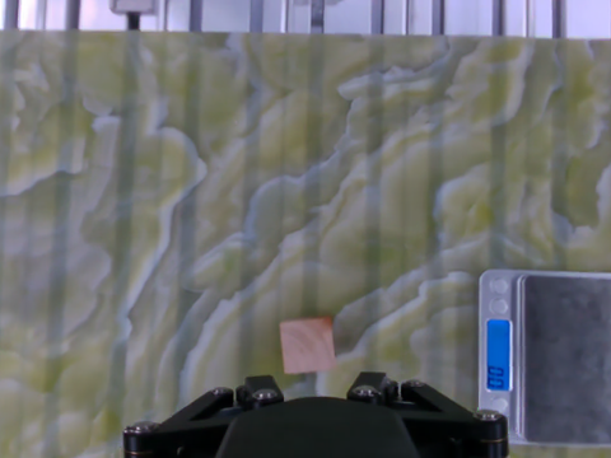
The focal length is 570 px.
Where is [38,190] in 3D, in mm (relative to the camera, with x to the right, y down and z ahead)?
(-172, -25, 378)

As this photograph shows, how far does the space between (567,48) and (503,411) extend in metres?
0.239

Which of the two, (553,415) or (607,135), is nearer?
(553,415)

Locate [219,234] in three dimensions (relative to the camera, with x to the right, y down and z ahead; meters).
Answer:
(-0.056, 0.004, 0.374)

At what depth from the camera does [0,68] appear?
38.4 centimetres

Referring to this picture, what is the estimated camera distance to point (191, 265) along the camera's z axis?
373 mm

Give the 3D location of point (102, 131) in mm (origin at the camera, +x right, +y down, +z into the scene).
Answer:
(-132, -63, 380)

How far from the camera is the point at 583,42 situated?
0.380m

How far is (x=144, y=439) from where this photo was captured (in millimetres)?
130

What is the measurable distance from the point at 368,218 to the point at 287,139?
7.4 cm

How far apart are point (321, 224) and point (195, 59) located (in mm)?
137

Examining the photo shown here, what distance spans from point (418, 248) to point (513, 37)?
154 millimetres

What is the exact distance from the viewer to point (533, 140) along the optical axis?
1.232 ft

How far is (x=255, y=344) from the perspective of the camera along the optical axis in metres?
0.368

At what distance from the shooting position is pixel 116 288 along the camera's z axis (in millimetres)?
372

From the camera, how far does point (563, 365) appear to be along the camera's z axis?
1.148 ft

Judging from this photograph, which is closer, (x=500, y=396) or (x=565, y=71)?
(x=500, y=396)

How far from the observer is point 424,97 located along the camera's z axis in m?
0.379

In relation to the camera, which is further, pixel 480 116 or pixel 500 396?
pixel 480 116

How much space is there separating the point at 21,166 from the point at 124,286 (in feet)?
0.340

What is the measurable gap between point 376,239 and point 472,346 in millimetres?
92
